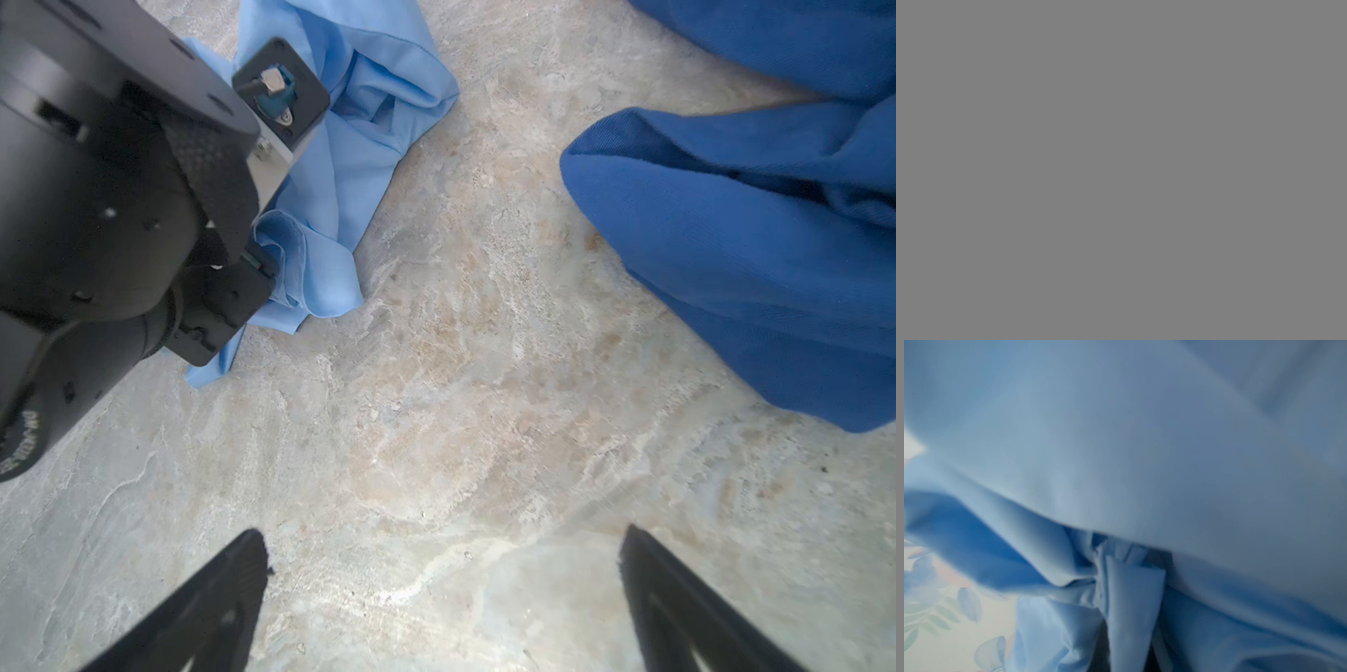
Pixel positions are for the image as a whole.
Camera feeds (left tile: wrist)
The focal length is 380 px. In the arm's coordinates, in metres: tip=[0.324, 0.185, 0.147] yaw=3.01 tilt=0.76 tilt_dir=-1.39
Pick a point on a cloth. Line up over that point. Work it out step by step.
Cloth: at (354, 115)
Spot straight below the gripper: (509, 486)
Error right in the picture: about -0.093 m
Error up in the picture: about 0.230 m
Picture right, in the arm's axes = (cos(yaw), sin(yaw)) = (cos(3.01), sin(3.01)) = (-0.991, 0.131)
Picture up, in the arm's axes = (-sin(yaw), cos(yaw)) = (-0.131, -0.991)
Move = error right * picture right + error up * picture up = -0.093 * (-0.991, 0.131) + 0.230 * (-0.131, -0.991) = (0.062, -0.240) m
Target = tip + move = (0.324, 0.185) + (0.062, -0.240) = (0.386, -0.055) m
Length of the move = sqrt(0.062^2 + (-0.240)^2) = 0.248 m
Already lined up (within 0.02 m)? 0.248 >= 0.02, so no
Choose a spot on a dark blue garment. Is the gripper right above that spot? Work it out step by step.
Dark blue garment: at (807, 261)
Spot straight below the gripper: (509, 486)
Error right in the picture: about 0.128 m
Error up in the picture: about 0.088 m
Picture right, in the arm's axes = (cos(yaw), sin(yaw)) = (cos(3.01), sin(3.01)) = (-0.991, 0.131)
Picture up, in the arm's axes = (-sin(yaw), cos(yaw)) = (-0.131, -0.991)
Move = error right * picture right + error up * picture up = 0.128 * (-0.991, 0.131) + 0.088 * (-0.131, -0.991) = (-0.138, -0.070) m
Target = tip + move = (0.324, 0.185) + (-0.138, -0.070) = (0.186, 0.115) m
Length of the move = sqrt((-0.138)^2 + (-0.070)^2) = 0.155 m
Lined up (within 0.02 m)? 0.155 >= 0.02, so no
